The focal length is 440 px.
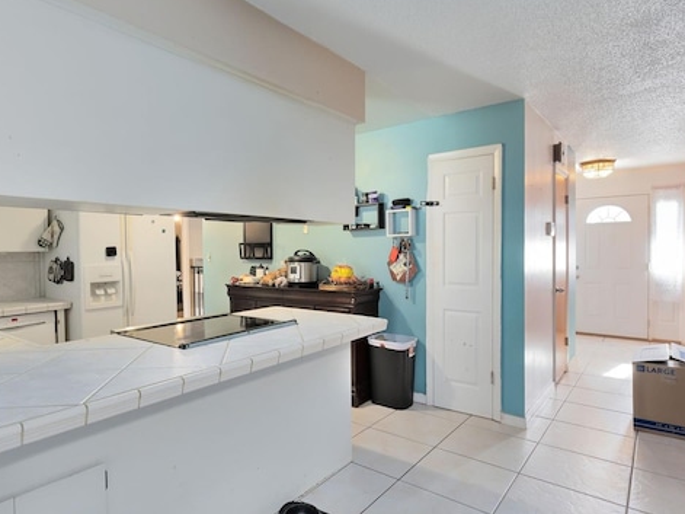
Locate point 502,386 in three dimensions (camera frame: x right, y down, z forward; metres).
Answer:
(1.20, 0.98, 3.48)

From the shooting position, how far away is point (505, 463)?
280 cm

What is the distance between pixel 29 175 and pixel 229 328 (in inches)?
44.6

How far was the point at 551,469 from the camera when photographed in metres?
2.75

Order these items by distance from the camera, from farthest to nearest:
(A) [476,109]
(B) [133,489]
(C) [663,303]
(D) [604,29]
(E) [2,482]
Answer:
(C) [663,303] > (A) [476,109] > (D) [604,29] > (B) [133,489] > (E) [2,482]

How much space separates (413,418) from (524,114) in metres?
2.42

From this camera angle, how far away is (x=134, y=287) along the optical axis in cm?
396

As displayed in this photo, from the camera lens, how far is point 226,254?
4912 millimetres

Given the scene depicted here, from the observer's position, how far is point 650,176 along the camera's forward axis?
6312mm

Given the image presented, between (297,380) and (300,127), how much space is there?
1338mm

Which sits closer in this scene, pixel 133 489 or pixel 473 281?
pixel 133 489

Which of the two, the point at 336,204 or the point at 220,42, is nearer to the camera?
the point at 220,42

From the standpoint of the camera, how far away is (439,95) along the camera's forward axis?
3.21 meters

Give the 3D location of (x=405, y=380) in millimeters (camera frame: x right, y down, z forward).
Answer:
(491, 998, 3640)

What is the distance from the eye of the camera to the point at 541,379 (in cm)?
391

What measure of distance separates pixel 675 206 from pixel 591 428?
4.15 metres

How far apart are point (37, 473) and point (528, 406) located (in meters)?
3.26

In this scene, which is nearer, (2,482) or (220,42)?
(2,482)

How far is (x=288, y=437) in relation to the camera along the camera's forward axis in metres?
2.21

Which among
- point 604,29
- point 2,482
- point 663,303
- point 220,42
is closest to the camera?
point 2,482

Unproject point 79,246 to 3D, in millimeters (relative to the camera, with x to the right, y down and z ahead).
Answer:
(-2225, -86, 3544)

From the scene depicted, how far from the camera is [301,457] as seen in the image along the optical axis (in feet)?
7.58

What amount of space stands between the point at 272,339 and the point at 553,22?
2022mm
